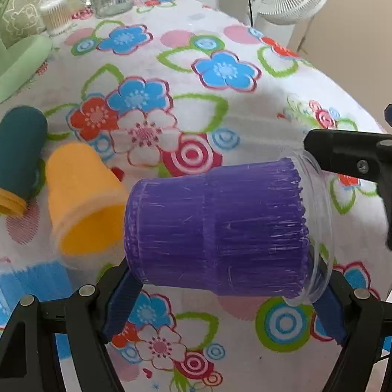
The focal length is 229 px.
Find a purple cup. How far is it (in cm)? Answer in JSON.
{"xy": [220, 233], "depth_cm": 7.8}
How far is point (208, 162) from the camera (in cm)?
21.0
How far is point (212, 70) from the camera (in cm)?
25.7
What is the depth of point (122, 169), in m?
0.198
